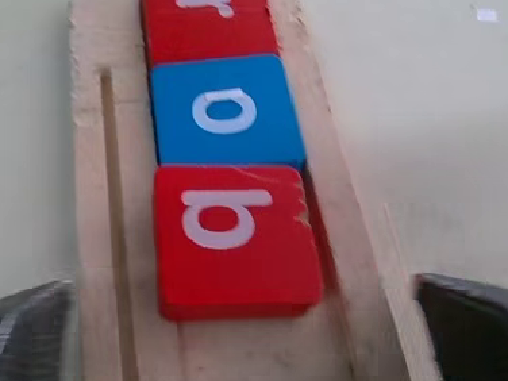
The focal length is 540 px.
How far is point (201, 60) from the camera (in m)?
0.121
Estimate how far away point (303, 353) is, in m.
0.098
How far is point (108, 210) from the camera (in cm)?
11.2
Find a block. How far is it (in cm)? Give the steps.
Pixel: (234, 234)
Endpoints: (155, 244), (314, 237)
Apparent size = √((314 - 155)² + (244 - 237)²) = 159 px
Physical size ≈ 2.9 cm
Distance = focal length · physical size / apparent size = 540 · 2.9 / 159 = 9.8 cm
